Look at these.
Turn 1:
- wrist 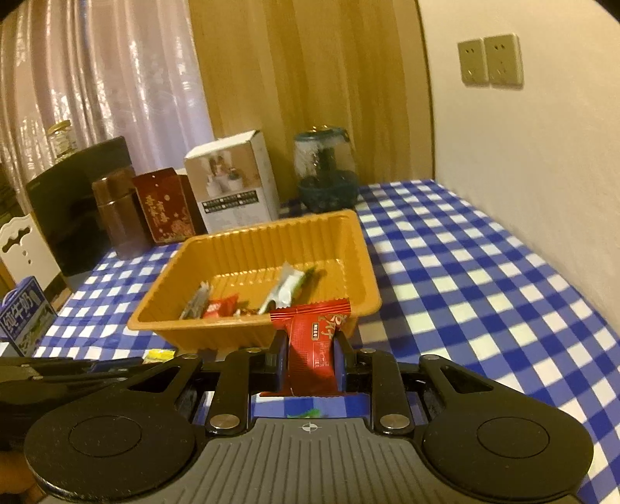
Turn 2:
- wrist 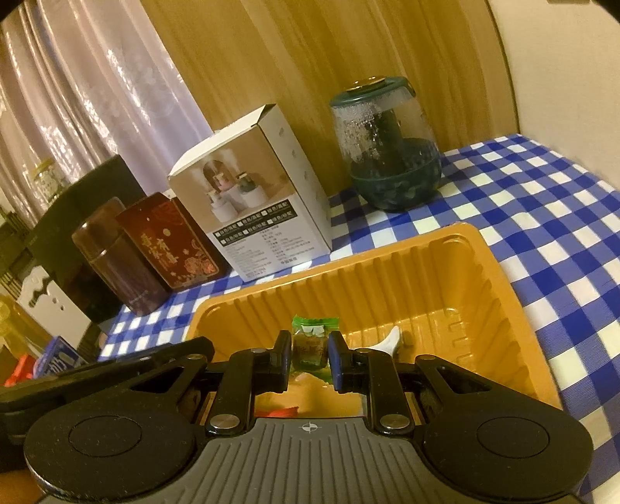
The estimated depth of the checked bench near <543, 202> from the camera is 26.1cm.
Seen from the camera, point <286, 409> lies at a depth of 21.1cm.
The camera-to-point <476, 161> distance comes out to 37.7cm.
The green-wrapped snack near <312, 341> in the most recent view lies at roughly 13.1cm from the camera.
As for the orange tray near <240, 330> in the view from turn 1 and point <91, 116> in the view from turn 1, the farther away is point <91, 116> in the view from turn 1.
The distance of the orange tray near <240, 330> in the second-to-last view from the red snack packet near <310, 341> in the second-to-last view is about 16.5cm.
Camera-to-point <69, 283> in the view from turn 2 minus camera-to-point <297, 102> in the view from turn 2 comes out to 29.3cm.
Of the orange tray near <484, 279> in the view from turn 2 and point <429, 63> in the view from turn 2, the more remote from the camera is point <429, 63> in the view from turn 2.
